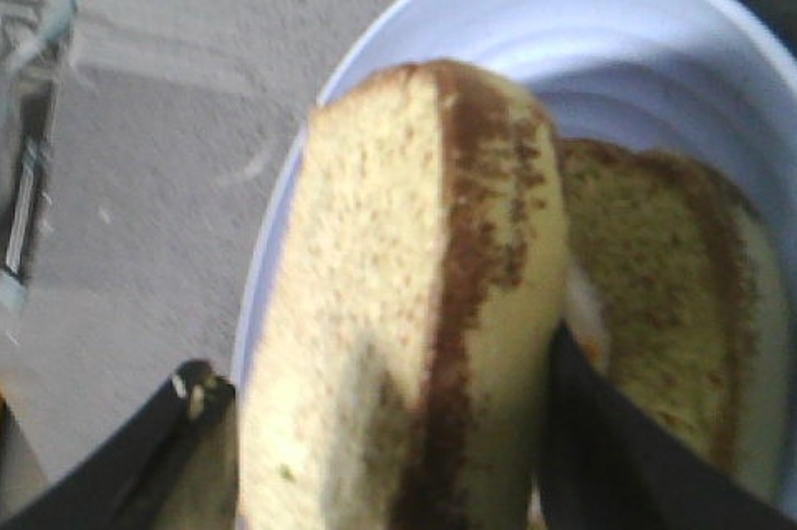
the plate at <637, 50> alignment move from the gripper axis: 2.3 inches right, then 1.4 inches up
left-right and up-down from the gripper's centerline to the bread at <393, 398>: 0.1 inches right, then 0.3 inches up
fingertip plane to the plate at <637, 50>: 3.4 inches
